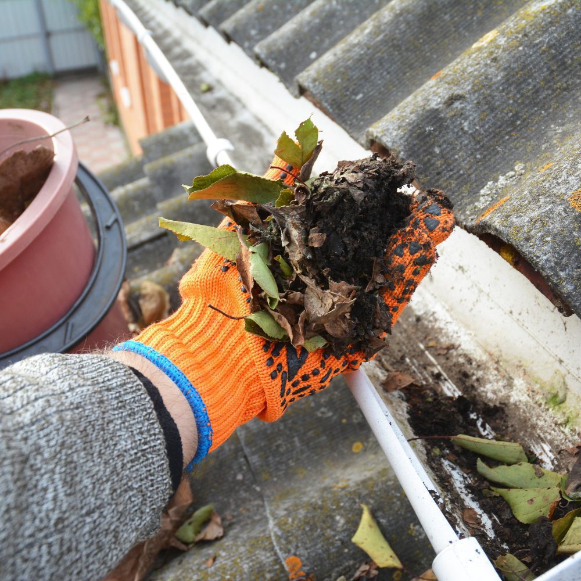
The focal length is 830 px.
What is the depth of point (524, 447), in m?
0.54
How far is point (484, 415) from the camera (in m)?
0.56
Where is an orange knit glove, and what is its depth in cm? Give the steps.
Pixel: (250, 359)
Endpoints: (176, 383), (452, 225)
Size in the image = √((452 − 176)² + (383 − 225)²) = 318 px
Physical size ≈ 20.5 cm
Distance from the camera = focal length × physical size / size in the image = 830 × 20.5 / 318 = 53.5 cm
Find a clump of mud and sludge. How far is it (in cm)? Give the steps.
Pixel: (342, 250)
Endpoints: (328, 347), (358, 161)
Size in the image = √((358 − 328)² + (347 − 161)²) = 188 px
Physical size ≈ 11.5 cm
Distance from the camera = focal length × physical size / size in the image = 830 × 11.5 / 188 = 50.8 cm
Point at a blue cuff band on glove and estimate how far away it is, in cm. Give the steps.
Pixel: (183, 388)
Endpoints: (137, 341), (211, 444)
Size in the image = √((211 − 137)² + (444 − 341)²) = 127 px
Physical size ≈ 8.0 cm
Distance from the camera = focal length × physical size / size in the image = 830 × 8.0 / 127 = 52.3 cm
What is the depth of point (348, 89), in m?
0.67
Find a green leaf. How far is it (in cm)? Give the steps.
Pixel: (234, 186)
Endpoints: (184, 186), (283, 187)
Size in the image = √((283 − 184)² + (187 − 186)²) = 99 px
Physical size ≈ 6.4 cm
Distance from the camera = focal length × physical size / size in the image = 830 × 6.4 / 99 = 53.7 cm
